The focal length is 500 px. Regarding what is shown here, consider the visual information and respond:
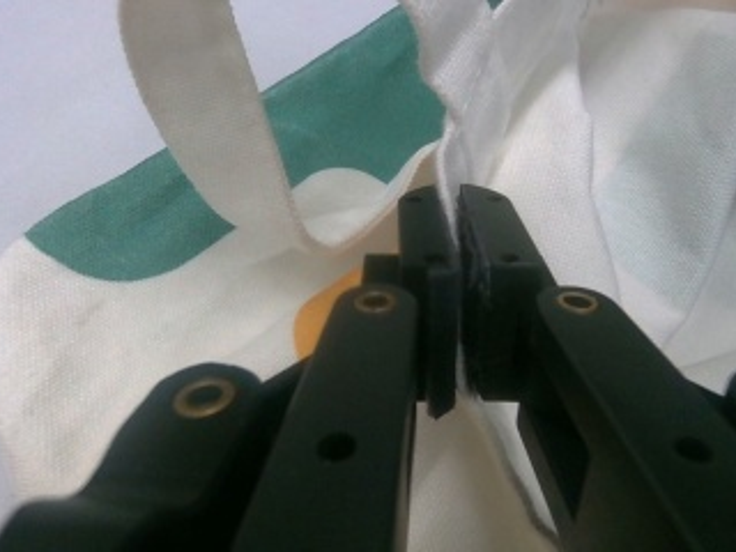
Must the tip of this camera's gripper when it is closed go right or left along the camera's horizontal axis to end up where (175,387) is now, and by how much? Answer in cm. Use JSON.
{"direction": "left", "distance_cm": 4.0}

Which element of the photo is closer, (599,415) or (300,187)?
(599,415)

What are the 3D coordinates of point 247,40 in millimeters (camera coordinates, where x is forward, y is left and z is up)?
(216, 50, 100)

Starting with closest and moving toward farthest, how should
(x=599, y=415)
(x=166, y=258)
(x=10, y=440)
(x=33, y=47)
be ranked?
1. (x=599, y=415)
2. (x=10, y=440)
3. (x=166, y=258)
4. (x=33, y=47)

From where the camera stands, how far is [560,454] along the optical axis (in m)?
0.075

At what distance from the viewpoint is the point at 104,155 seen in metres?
0.187

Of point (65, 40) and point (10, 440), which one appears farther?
point (65, 40)

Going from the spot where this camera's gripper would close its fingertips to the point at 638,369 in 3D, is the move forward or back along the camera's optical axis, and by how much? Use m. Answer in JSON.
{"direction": "back", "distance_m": 0.045}

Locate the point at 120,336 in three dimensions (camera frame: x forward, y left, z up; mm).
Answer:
(154, 73, -18)

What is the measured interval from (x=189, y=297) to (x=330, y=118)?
0.275ft

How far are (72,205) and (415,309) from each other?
142 mm

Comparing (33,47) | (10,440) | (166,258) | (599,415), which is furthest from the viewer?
(33,47)

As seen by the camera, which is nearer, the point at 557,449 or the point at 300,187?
the point at 557,449

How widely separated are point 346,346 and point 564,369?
31 mm

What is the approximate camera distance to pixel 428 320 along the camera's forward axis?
88 mm

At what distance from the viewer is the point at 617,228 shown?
0.547 ft

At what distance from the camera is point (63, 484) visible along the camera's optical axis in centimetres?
12.9

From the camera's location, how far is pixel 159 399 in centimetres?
6.5

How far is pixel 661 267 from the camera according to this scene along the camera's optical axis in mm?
161

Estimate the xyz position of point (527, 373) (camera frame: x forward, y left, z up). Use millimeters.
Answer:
(86, -28, -17)

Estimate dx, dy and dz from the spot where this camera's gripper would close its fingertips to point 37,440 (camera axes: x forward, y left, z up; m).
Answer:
(0.027, 0.098, -0.046)

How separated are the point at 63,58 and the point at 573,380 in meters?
0.225

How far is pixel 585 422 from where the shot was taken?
0.202 feet

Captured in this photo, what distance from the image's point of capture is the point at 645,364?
0.063m

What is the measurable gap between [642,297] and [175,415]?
15.0 cm

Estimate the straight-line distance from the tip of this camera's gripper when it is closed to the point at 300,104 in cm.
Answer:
11.0

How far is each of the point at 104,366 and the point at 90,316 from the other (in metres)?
0.018
